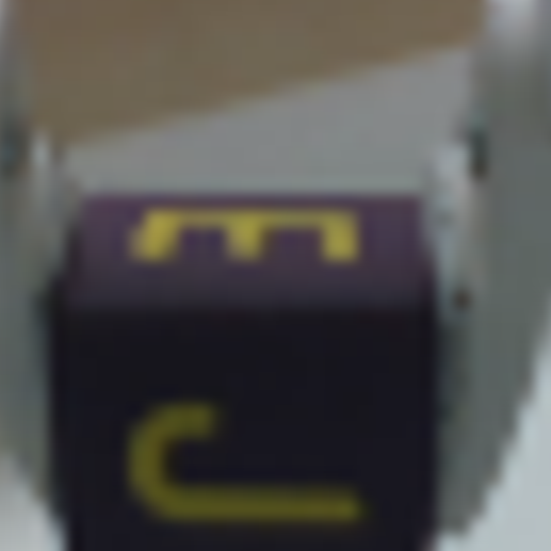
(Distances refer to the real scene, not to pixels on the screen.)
So how far is the spot at pixel (x=461, y=40) from the spot at pixel (x=267, y=121)?
approx. 4.5 cm

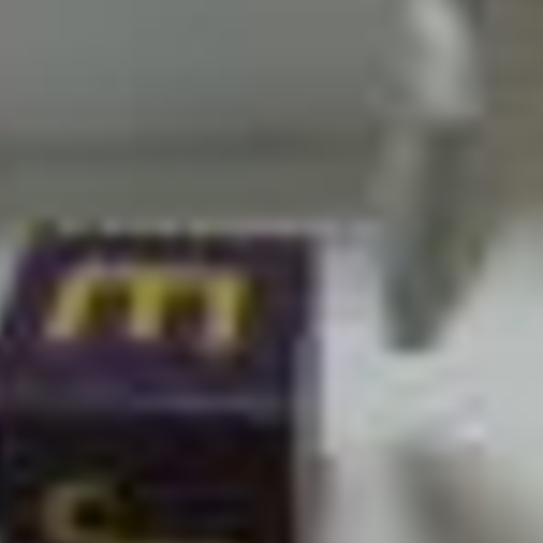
So how far is the spot at pixel (x=242, y=227) from the spot at pixel (x=7, y=51)?
approx. 5.0 cm

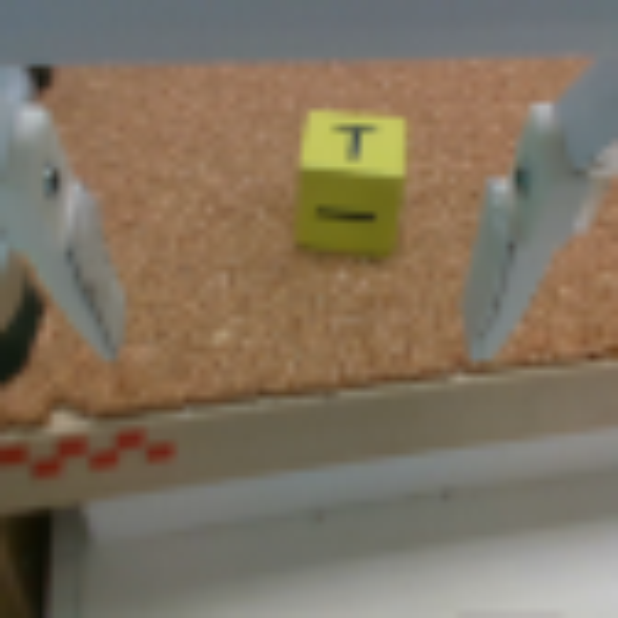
So how far is the spot at pixel (x=128, y=261) from the spot at pixel (x=47, y=408)?
approx. 6.4 cm

